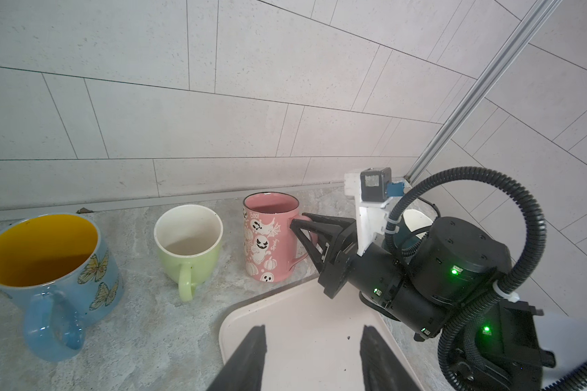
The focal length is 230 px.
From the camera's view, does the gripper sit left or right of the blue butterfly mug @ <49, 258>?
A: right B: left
A
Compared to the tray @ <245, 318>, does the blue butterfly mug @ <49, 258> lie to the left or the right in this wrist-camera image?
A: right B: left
B
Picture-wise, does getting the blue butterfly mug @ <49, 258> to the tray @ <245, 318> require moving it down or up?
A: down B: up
A
